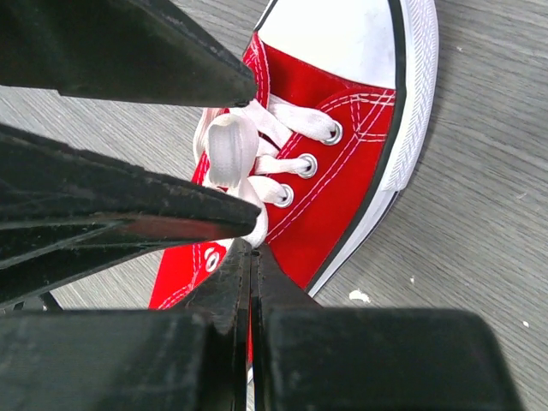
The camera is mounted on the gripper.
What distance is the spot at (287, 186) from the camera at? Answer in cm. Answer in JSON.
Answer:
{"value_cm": 15.3}
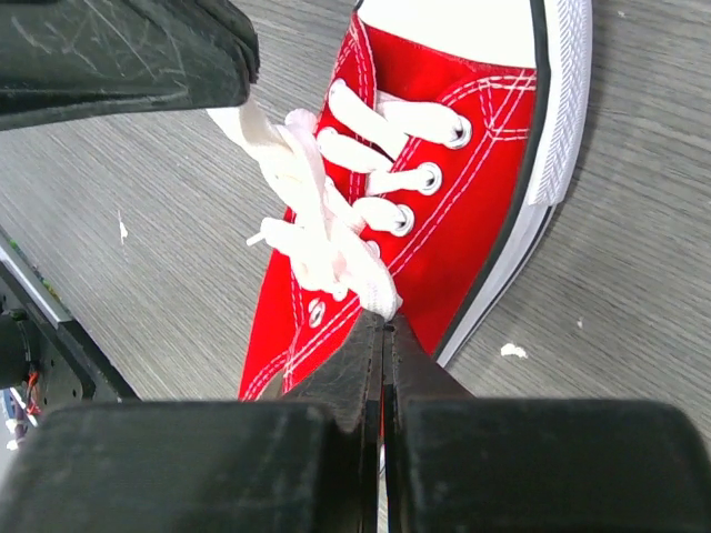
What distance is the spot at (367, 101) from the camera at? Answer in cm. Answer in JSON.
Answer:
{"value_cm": 15.7}
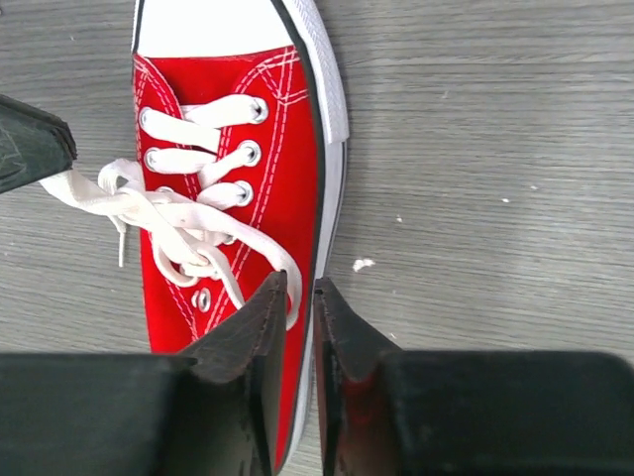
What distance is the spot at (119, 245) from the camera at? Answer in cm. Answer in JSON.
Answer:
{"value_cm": 23.8}
